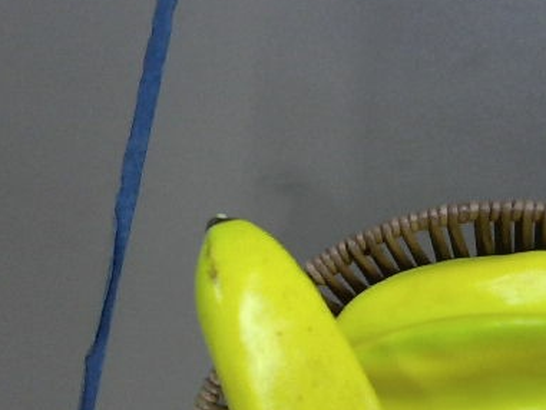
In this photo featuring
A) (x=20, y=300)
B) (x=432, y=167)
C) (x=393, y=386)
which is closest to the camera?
(x=393, y=386)

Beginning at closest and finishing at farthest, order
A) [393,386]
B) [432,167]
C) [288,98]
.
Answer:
[393,386], [432,167], [288,98]

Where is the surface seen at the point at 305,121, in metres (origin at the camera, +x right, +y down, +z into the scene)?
(0.014, -0.035, 0.278)

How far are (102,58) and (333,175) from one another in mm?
120

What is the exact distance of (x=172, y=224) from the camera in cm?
28.9

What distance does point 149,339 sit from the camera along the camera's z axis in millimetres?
286

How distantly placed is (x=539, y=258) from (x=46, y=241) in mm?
212

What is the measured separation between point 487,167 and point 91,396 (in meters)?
0.193

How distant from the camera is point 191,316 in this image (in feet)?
0.924

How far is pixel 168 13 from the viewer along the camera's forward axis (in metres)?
0.302

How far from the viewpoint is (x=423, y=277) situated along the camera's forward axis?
0.208 m

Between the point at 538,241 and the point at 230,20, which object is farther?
the point at 230,20

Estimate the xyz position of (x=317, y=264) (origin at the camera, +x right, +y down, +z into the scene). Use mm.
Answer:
(15, 20, 222)

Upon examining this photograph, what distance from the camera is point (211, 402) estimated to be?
9.06 inches

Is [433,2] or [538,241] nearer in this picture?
[538,241]

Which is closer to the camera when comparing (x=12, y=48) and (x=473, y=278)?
(x=473, y=278)

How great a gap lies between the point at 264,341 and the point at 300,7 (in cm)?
16.6

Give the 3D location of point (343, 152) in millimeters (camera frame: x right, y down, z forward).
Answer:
(29, -21, 272)

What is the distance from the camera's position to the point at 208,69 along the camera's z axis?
0.294 meters

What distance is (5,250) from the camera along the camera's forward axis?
311mm

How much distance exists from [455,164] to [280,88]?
0.080 meters

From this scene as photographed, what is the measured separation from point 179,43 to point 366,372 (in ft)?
0.576

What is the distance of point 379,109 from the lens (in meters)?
0.270
